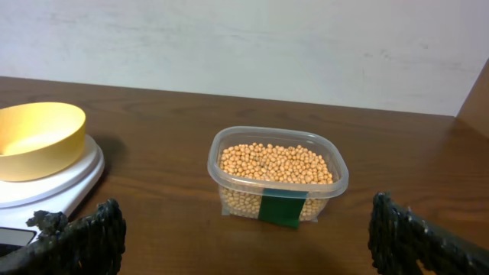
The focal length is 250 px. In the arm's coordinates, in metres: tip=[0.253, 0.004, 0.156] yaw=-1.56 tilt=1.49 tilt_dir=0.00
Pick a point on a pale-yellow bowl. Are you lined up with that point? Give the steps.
Pale-yellow bowl: at (38, 137)
Where the gripper would land, going straight down: below the picture
Gap right in the picture ~ -0.263 m
Gap up in the picture ~ 0.214 m
Picture right, in the arm's axes = (cos(yaw), sin(yaw)) = (cos(-1.56), sin(-1.56)) = (0.011, -1.000)
Picture up, in the arm's axes = (-sin(yaw), cos(yaw)) = (1.000, 0.011)
Move = gap right * picture right + gap up * picture up = -0.263 * (0.011, -1.000) + 0.214 * (1.000, 0.011) = (0.211, 0.265) m
Target = tip + move = (0.253, 0.004) + (0.211, 0.265) = (0.464, 0.269) m
Length of the move = sqrt(0.211**2 + 0.265**2) = 0.339 m
Lined up (within 0.02 m)? 0.339 >= 0.02, so no
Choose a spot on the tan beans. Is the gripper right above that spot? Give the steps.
Tan beans: at (276, 162)
Where the gripper would land, going straight down: below the picture
Gap right in the picture ~ 0.048 m
Gap up in the picture ~ 0.189 m
Picture right, in the arm's axes = (cos(yaw), sin(yaw)) = (cos(-1.56), sin(-1.56)) = (0.011, -1.000)
Picture up, in the arm's axes = (-sin(yaw), cos(yaw)) = (1.000, 0.011)
Move = gap right * picture right + gap up * picture up = 0.048 * (0.011, -1.000) + 0.189 * (1.000, 0.011) = (0.190, -0.046) m
Target = tip + move = (0.253, 0.004) + (0.190, -0.046) = (0.443, -0.042) m
Length of the move = sqrt(0.190**2 + (-0.046)**2) = 0.195 m
Lined up (within 0.02 m)? 0.195 >= 0.02, so no
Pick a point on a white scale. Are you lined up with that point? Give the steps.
White scale: at (69, 179)
Where the gripper would land, going straight down: below the picture
Gap right in the picture ~ -0.192 m
Gap up in the picture ~ 0.155 m
Picture right, in the arm's axes = (cos(yaw), sin(yaw)) = (cos(-1.56), sin(-1.56)) = (0.011, -1.000)
Picture up, in the arm's axes = (-sin(yaw), cos(yaw)) = (1.000, 0.011)
Move = gap right * picture right + gap up * picture up = -0.192 * (0.011, -1.000) + 0.155 * (1.000, 0.011) = (0.153, 0.194) m
Target = tip + move = (0.253, 0.004) + (0.153, 0.194) = (0.406, 0.198) m
Length of the move = sqrt(0.153**2 + 0.194**2) = 0.247 m
Lined up (within 0.02 m)? 0.247 >= 0.02, so no
